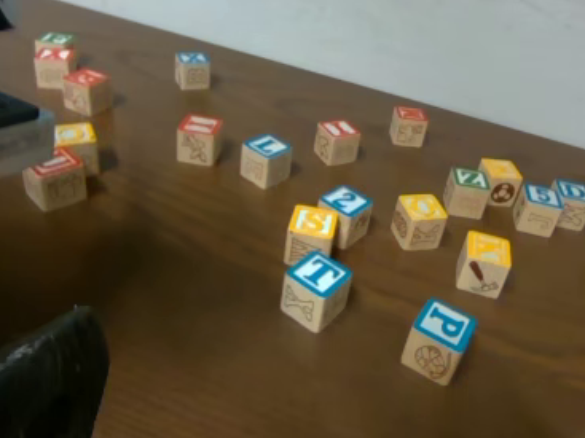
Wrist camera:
Q1. How much lateral travel brings the tool tip in line with the pale block at [418, 219] in cm?
A1. right 3.9 centimetres

Q2. What is the depth gap between the gripper fingertips and the cube at [343, 199], along the approach direction only in cm?
A2. 25.7 centimetres

Q3. Must the end effector translate rightward to align with the cube at [343, 199]? Answer yes or no.
A3. no

Q4. Along the approach direction, how far is the pale block at [418, 219] past the fingertips in cm?
A4. 25.3 centimetres

